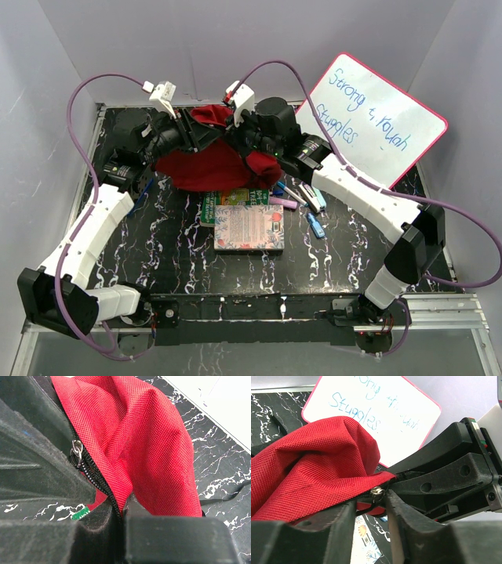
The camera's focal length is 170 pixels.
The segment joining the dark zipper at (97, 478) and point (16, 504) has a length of 44 centimeters.
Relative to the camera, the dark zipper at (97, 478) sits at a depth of 11 centimeters.
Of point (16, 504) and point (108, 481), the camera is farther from point (16, 504).
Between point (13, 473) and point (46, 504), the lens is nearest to point (13, 473).
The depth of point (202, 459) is 48 centimeters.
